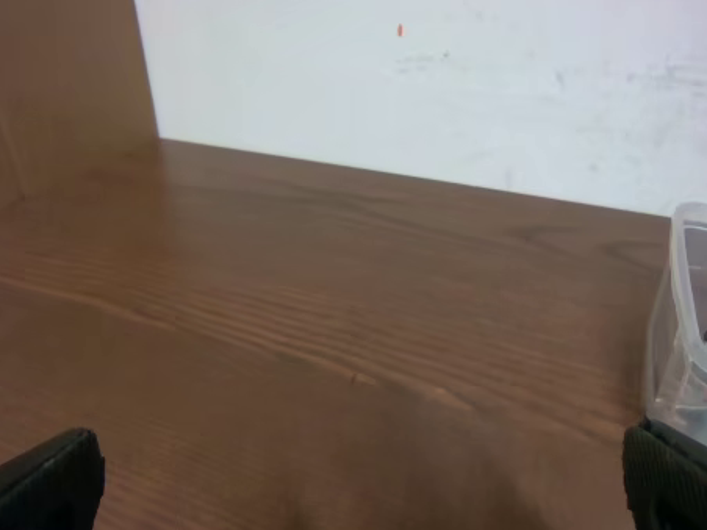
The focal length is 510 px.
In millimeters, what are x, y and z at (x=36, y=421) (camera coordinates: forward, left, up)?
(310, 189, -93)

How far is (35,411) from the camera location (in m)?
0.317

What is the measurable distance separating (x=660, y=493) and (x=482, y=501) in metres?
0.218

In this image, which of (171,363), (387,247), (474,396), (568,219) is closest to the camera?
(474,396)

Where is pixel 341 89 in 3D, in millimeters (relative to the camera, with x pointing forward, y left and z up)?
(601, 13, 206)

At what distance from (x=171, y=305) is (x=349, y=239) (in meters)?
0.174

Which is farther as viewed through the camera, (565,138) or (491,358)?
(565,138)

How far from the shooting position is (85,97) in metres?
0.612

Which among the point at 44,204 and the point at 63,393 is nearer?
the point at 63,393

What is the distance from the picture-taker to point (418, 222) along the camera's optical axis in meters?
0.527

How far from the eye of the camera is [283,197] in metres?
0.577

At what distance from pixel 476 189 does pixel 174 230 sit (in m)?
0.339

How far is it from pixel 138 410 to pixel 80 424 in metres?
0.032

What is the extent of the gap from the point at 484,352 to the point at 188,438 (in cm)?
20.2

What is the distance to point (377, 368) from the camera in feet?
1.141

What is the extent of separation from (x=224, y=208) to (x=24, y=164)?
0.225m

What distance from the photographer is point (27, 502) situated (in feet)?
0.229

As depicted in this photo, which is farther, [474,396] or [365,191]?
[365,191]

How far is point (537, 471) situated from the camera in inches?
10.91

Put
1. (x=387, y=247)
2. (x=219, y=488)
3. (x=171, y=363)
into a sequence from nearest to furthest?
(x=219, y=488) → (x=171, y=363) → (x=387, y=247)

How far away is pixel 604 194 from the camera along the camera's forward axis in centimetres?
55.5

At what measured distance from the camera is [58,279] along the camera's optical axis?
0.439 meters

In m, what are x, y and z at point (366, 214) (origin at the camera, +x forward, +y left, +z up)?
(0.540, -0.015, 0.053)
